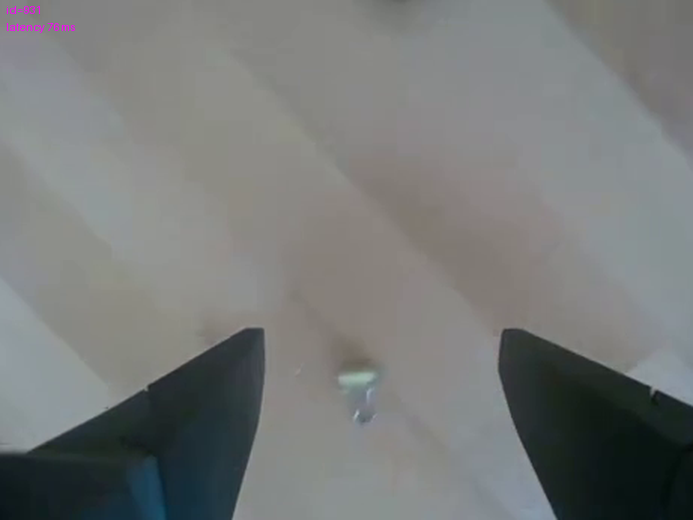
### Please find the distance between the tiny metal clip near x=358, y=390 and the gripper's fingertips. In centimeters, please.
~9.7 cm

